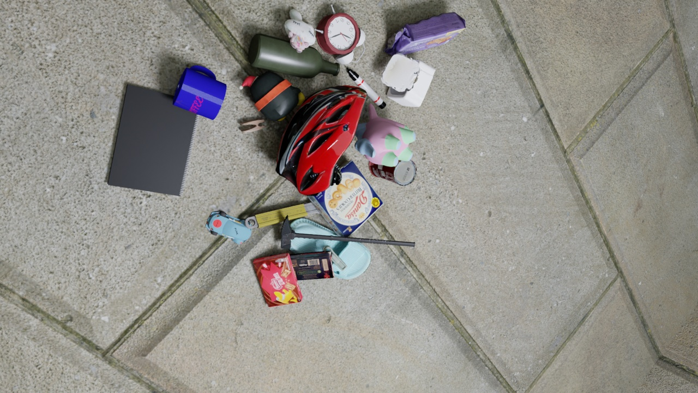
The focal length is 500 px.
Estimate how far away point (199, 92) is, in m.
0.989
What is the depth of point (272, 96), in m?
1.051
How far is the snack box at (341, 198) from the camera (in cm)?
125.1
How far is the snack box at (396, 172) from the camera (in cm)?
128.4
